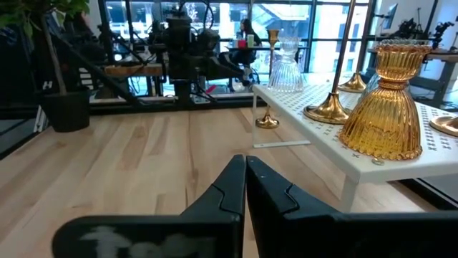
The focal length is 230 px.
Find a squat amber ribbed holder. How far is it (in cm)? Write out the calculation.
Location: (381, 130)
Edges: (379, 157), (389, 40)
Apparent size = √((389 − 379)² + (157 − 40)²) = 117 px
Physical size ≈ 9.8 cm
Depth = focal length × physical size ÷ apparent size = 230 × 9.8 ÷ 117 = 19.3 cm
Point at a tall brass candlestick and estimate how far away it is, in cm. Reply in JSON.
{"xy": [330, 113], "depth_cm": 27.5}
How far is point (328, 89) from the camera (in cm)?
42.6
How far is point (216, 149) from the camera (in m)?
0.51
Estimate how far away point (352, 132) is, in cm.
21.6
